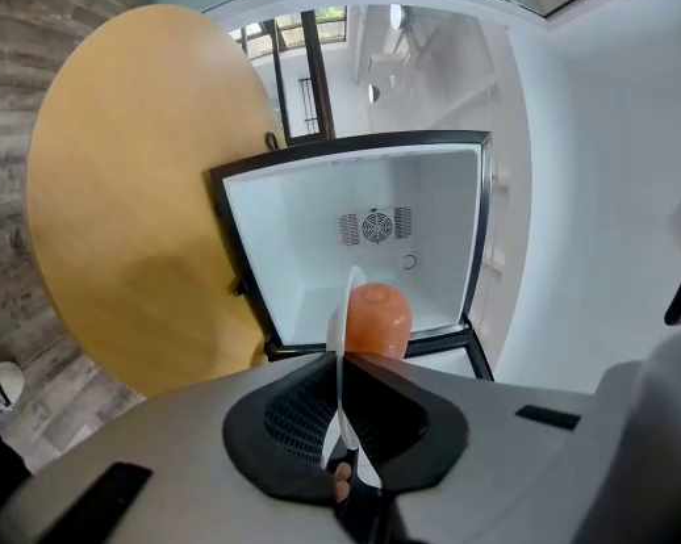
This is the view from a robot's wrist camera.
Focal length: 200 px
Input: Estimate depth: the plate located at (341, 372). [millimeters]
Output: 106 millimeters
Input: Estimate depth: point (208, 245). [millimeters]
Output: 290 millimeters
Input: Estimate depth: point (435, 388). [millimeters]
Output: 70 millimeters
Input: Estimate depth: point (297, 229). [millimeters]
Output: 527 millimeters
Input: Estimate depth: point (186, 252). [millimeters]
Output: 240 millimeters
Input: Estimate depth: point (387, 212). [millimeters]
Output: 508 millimeters
